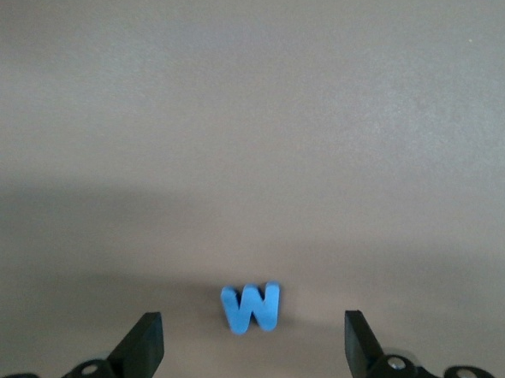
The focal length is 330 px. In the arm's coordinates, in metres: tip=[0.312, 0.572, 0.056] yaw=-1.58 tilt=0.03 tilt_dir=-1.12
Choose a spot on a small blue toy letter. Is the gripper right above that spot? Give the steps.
Small blue toy letter: at (252, 303)
Where the gripper would land: (256, 275)
Error right in the picture: about -0.004 m
Error up in the picture: about -0.016 m
Picture right, in the arm's axes = (cos(yaw), sin(yaw)) = (cos(-1.58), sin(-1.58)) = (-0.009, -1.000)
Picture up, in the arm's axes = (-sin(yaw), cos(yaw)) = (1.000, -0.009)
Move = error right * picture right + error up * picture up = -0.004 * (-0.009, -1.000) + (-0.016) * (1.000, -0.009) = (-0.016, 0.004) m
Goal = tip + move = (0.312, 0.572) + (-0.016, 0.004) = (0.296, 0.576) m
Distance to move = sqrt((-0.016)^2 + 0.004^2) = 0.016 m
Lined up (within 0.02 m)? 0.016 < 0.02, so yes
